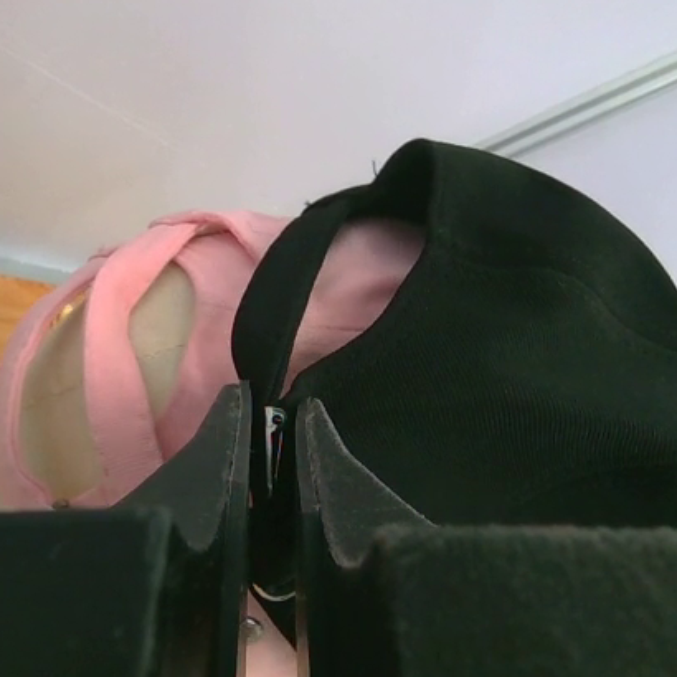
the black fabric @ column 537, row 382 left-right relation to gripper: right
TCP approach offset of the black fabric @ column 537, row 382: 19 mm
